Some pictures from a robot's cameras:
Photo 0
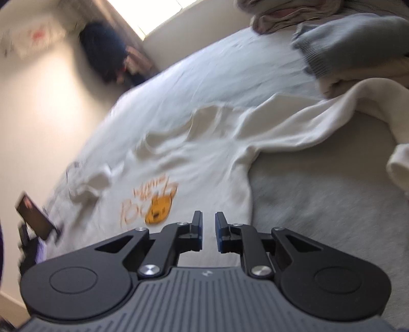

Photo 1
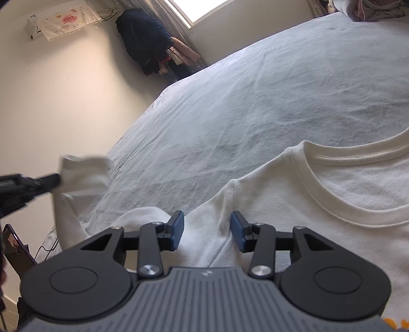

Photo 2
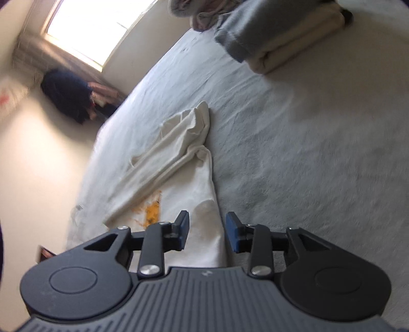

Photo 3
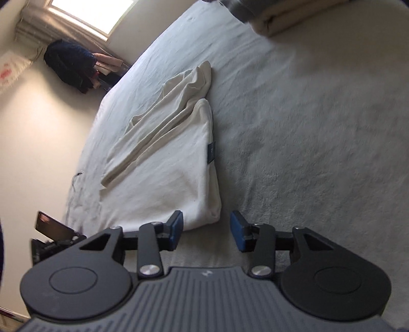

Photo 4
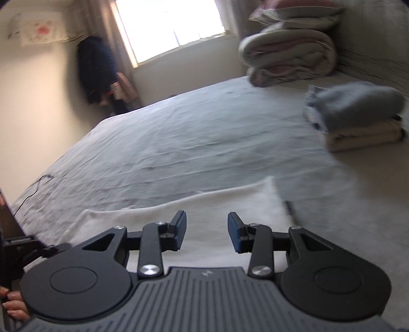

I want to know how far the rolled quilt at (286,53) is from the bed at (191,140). Approximately 0.676 m.
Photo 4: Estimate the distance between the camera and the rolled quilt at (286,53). Approximately 0.729 m.
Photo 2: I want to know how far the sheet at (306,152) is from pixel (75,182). Approximately 2.364 m.
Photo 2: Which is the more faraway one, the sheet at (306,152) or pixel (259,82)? Pixel (259,82).
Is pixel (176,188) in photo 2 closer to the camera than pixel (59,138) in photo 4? Yes.
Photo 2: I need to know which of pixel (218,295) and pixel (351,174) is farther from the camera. Pixel (351,174).
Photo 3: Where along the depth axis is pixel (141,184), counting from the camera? Approximately 0.288 m.
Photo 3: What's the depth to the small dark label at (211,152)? Approximately 0.198 m.
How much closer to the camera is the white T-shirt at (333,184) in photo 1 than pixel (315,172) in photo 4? 0.125 m.
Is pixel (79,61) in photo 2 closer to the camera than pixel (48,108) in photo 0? No.
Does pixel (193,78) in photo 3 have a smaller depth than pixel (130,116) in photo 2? Yes.
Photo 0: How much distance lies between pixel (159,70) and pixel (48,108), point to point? Approximately 1.586 m.
